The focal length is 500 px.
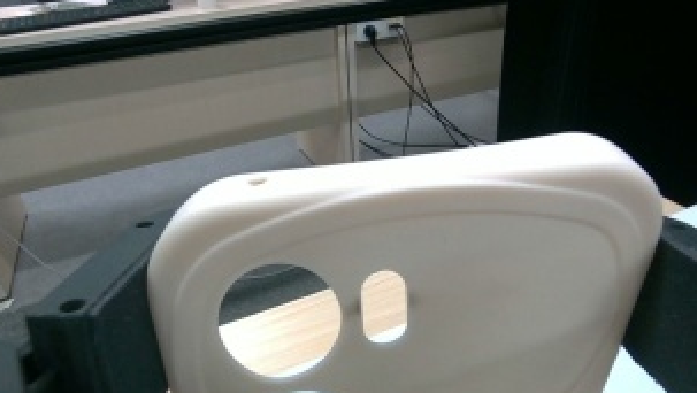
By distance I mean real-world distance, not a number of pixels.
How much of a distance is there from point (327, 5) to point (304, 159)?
123.2 centimetres

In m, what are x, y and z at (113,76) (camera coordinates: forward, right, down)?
(1.392, -0.649, -0.331)

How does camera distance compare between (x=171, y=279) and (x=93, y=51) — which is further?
(x=93, y=51)

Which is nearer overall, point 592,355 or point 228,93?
point 592,355

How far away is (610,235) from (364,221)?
4.0 centimetres

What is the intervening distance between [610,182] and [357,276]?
4.1 centimetres

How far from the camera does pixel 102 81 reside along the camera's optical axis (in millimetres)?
1385

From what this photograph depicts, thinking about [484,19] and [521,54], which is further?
[484,19]

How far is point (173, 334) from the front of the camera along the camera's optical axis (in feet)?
0.25

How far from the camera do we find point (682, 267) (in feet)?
0.25

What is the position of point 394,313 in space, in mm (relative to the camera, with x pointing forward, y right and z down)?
(485, 45, 114)

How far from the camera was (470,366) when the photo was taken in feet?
0.28

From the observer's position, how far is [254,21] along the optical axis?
101.8 centimetres

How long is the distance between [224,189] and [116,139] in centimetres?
156.0

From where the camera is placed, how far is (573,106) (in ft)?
4.57

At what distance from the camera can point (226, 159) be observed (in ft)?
7.59

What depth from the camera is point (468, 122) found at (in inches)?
96.80

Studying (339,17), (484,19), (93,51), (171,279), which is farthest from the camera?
(484,19)

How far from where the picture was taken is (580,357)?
0.09m

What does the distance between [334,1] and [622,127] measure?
0.83 m

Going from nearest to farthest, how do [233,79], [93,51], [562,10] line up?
1. [93,51]
2. [562,10]
3. [233,79]

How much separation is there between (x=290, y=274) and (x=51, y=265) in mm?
818

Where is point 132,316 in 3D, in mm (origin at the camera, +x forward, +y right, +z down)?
(72, -31, 17)
